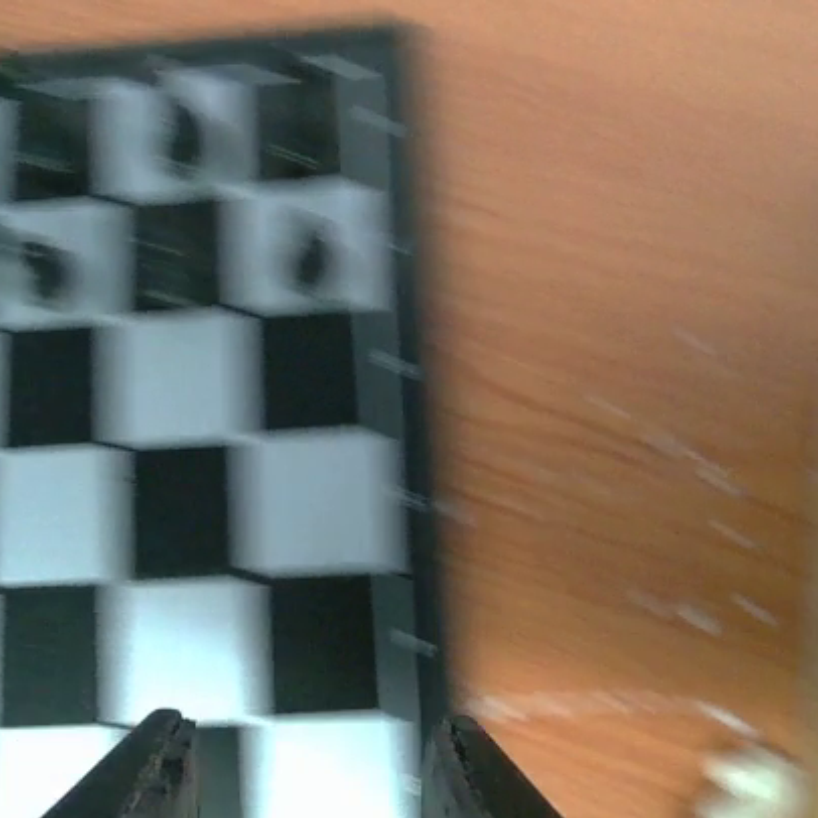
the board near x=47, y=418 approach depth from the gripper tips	10.4 cm
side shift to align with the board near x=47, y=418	left by 6.5 cm
